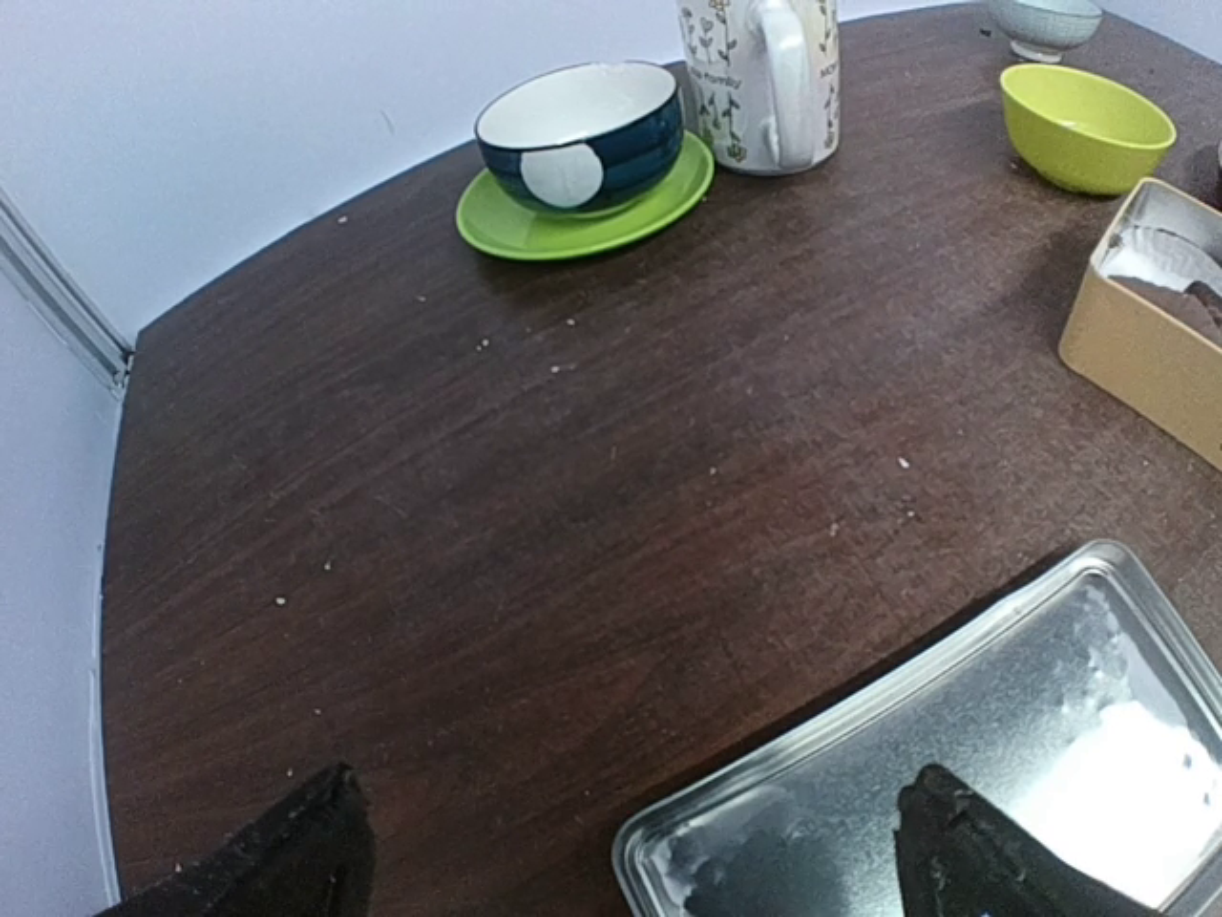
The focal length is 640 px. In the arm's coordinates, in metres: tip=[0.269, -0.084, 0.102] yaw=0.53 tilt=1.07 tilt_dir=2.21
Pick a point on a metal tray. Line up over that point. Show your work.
Metal tray: at (1072, 702)
Going straight down, the gripper lands at: (694, 842)
Gap right in the image ≈ 0.121 m
Gap up in the image ≈ 0.026 m
Image right, in the arm's axes = (cos(yaw), sin(yaw)) = (cos(0.53), sin(0.53)) = (0.863, 0.506)
Image up, in the arm's axes = (-sin(yaw), cos(yaw)) = (-0.506, 0.863)
Move = gap right × image right + gap up × image up = 0.121 × (0.863, 0.506) + 0.026 × (-0.506, 0.863) = (0.091, 0.084) m
New position = tip + move = (0.269, -0.084) + (0.091, 0.084) = (0.360, 0.000) m
Length of the move = √(0.091² + 0.084²) = 0.124 m
Lined up already (within 0.02 m)? 0.124 ≥ 0.02, so no
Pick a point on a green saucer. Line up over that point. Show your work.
Green saucer: at (499, 228)
Going straight down, the gripper lands at: (694, 842)
Gap right in the image ≈ -0.091 m
Gap up in the image ≈ 0.296 m
Image right, in the arm's axes = (cos(yaw), sin(yaw)) = (cos(0.53), sin(0.53)) = (0.863, 0.506)
Image up, in the arm's axes = (-sin(yaw), cos(yaw)) = (-0.506, 0.863)
Move = gap right × image right + gap up × image up = -0.091 × (0.863, 0.506) + 0.296 × (-0.506, 0.863) = (-0.228, 0.209) m
New position = tip + move = (0.269, -0.084) + (-0.228, 0.209) = (0.041, 0.125) m
Length of the move = √((-0.228)² + 0.209²) = 0.309 m
Lined up already (within 0.02 m)? 0.309 ≥ 0.02, so no
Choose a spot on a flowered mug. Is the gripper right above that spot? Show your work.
Flowered mug: at (757, 85)
Going straight down, the gripper lands at: (694, 842)
Gap right in the image ≈ 0.060 m
Gap up in the image ≈ 0.320 m
Image right, in the arm's axes = (cos(yaw), sin(yaw)) = (cos(0.53), sin(0.53)) = (0.863, 0.506)
Image up, in the arm's axes = (-sin(yaw), cos(yaw)) = (-0.506, 0.863)
Move = gap right × image right + gap up × image up = 0.060 × (0.863, 0.506) + 0.320 × (-0.506, 0.863) = (-0.110, 0.307) m
New position = tip + move = (0.269, -0.084) + (-0.110, 0.307) = (0.159, 0.223) m
Length of the move = √((-0.110)² + 0.307²) = 0.326 m
Lined up (within 0.02 m)? 0.326 ≥ 0.02, so no
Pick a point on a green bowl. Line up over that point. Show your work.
Green bowl: at (1089, 142)
Going straight down, the gripper lands at: (694, 842)
Gap right in the image ≈ 0.237 m
Gap up in the image ≈ 0.278 m
Image right, in the arm's axes = (cos(yaw), sin(yaw)) = (cos(0.53), sin(0.53)) = (0.863, 0.506)
Image up, in the arm's axes = (-sin(yaw), cos(yaw)) = (-0.506, 0.863)
Move = gap right × image right + gap up × image up = 0.237 × (0.863, 0.506) + 0.278 × (-0.506, 0.863) = (0.064, 0.360) m
New position = tip + move = (0.269, -0.084) + (0.064, 0.360) = (0.333, 0.276) m
Length of the move = √(0.064² + 0.360²) = 0.366 m
Lined up already (within 0.02 m)? 0.366 ≥ 0.02, so no
